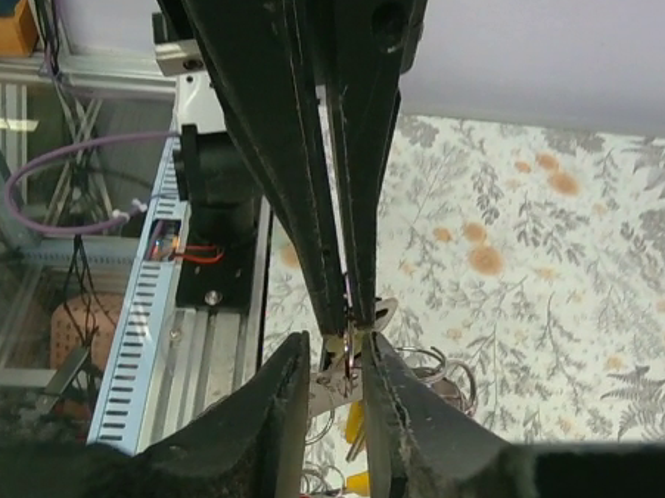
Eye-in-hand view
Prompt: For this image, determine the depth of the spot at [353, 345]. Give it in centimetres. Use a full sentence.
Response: The estimated depth of the spot at [353, 345] from the camera is 15.7 cm.

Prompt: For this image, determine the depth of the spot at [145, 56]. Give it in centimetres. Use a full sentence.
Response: The estimated depth of the spot at [145, 56] from the camera is 78.8 cm.

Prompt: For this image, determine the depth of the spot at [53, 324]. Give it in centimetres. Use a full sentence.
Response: The estimated depth of the spot at [53, 324] from the camera is 52.3 cm.

